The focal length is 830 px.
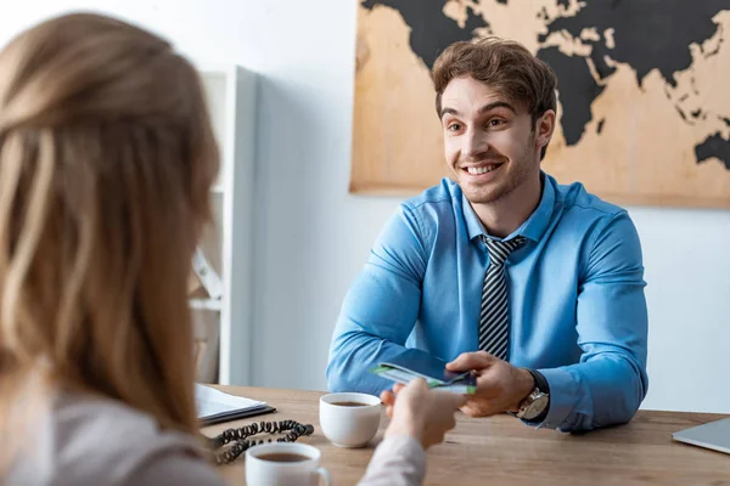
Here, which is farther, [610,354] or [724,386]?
[724,386]

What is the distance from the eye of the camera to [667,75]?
2824 millimetres

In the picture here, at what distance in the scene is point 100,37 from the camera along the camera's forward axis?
719 mm

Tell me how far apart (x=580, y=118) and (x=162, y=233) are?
237 cm

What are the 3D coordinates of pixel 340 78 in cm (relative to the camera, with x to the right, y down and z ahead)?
(-9, -61, 305)

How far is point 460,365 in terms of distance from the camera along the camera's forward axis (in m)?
1.45

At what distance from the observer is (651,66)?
2.84 metres

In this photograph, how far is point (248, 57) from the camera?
10.2 feet

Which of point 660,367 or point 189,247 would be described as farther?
point 660,367

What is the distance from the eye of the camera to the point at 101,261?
70 centimetres

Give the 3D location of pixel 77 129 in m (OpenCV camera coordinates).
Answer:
(-0.24, -0.10, 0.70)

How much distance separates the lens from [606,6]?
9.35ft

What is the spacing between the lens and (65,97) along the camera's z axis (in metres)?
0.69

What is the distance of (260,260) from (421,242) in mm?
1282

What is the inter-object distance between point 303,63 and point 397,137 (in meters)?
0.45

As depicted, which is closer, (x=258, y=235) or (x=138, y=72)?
(x=138, y=72)

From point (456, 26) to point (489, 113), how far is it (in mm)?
1035

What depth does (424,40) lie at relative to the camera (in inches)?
117

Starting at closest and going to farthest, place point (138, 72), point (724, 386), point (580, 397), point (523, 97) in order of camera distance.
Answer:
point (138, 72) < point (580, 397) < point (523, 97) < point (724, 386)

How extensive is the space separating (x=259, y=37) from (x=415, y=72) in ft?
2.00

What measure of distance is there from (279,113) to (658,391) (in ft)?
5.56

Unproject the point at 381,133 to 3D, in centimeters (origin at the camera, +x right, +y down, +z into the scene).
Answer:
(6, -40, 301)

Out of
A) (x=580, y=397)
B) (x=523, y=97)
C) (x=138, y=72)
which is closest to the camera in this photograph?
(x=138, y=72)
